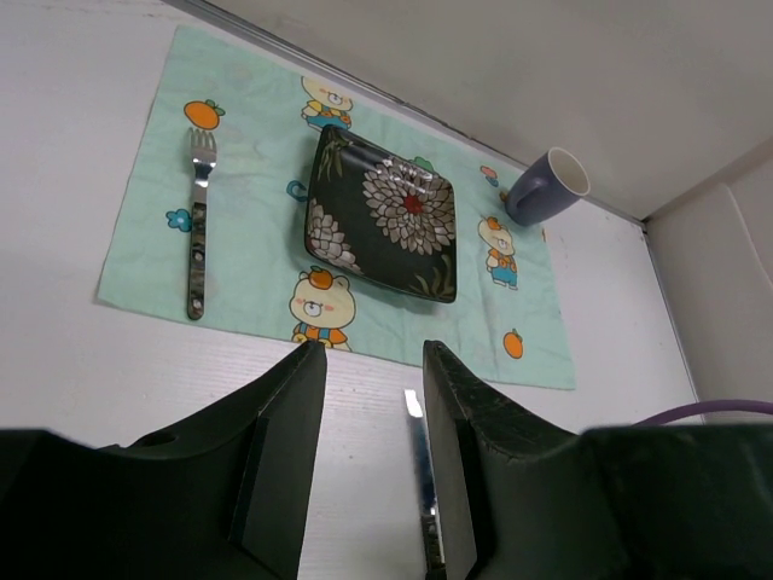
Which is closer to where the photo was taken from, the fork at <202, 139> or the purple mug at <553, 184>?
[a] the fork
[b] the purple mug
[a]
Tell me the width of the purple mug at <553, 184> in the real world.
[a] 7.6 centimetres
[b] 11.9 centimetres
[a]
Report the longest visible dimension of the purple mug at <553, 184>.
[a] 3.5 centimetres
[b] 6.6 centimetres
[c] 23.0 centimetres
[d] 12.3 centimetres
[d]
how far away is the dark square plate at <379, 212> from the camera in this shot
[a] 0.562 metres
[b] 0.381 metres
[a]
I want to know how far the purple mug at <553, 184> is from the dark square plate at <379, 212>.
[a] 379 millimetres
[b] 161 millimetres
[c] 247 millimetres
[c]
